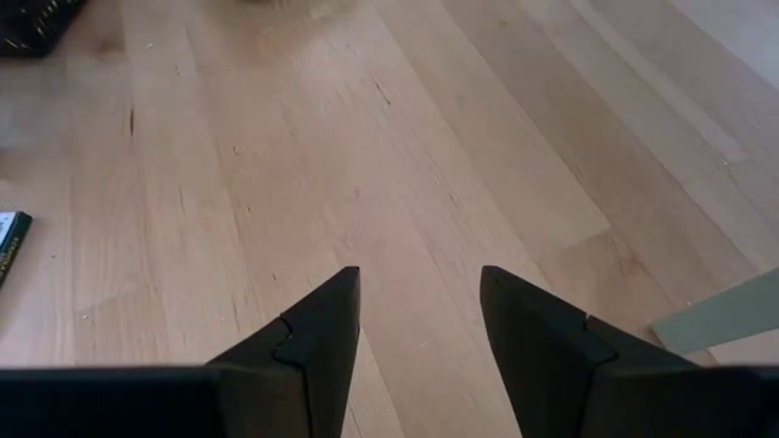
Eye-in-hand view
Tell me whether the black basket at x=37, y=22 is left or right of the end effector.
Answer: left
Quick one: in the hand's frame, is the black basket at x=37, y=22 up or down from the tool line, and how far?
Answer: up: 8.9 cm
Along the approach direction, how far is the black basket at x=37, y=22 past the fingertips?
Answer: about 23.2 cm
